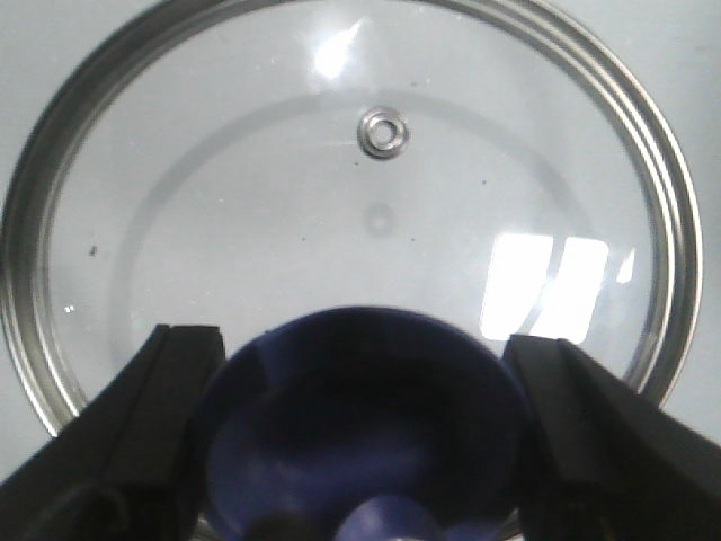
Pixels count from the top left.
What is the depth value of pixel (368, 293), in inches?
About 7 inches

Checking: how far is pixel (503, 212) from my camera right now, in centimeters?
About 18 centimeters

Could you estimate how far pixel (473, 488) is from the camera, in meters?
About 0.09 meters

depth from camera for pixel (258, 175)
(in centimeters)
About 17 centimeters

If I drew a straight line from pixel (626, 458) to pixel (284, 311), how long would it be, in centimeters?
About 13 centimeters

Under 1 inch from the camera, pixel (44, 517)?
No

